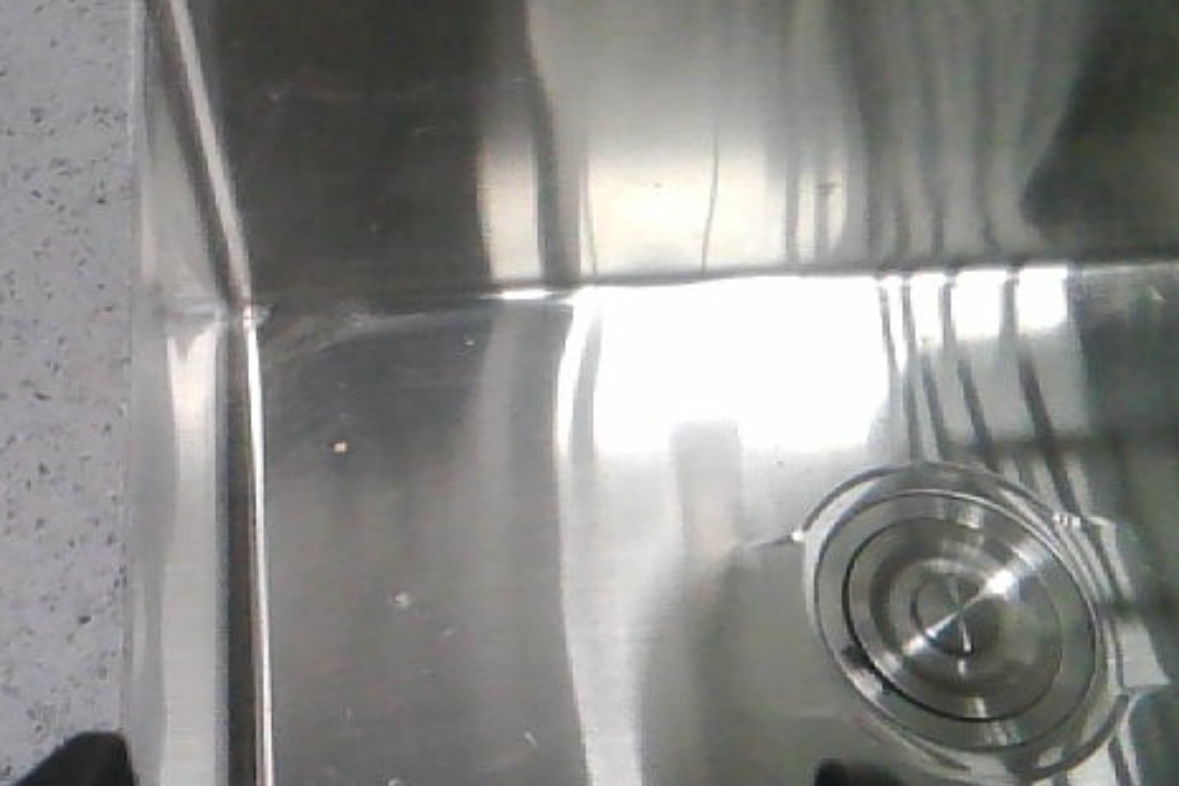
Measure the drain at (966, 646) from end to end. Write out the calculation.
Actual size ≈ 12.7 cm
Edge pixels: (914, 466), (1004, 776)
Size in the image = √((1004 - 914)² + (776 - 466)²) = 323 px
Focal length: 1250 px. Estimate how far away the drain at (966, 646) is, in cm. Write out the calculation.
Distance from the camera = focal length · actual size / size in the image = 1250 · 12.7 / 323 = 49.1 cm
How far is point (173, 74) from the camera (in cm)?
40.4
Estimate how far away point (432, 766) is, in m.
0.45
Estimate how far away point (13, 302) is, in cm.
30.1
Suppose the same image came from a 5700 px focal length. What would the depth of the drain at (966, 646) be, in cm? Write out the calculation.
Distance from the camera = focal length · actual size / size in the image = 5700 · 12.7 / 323 = 224.1 cm
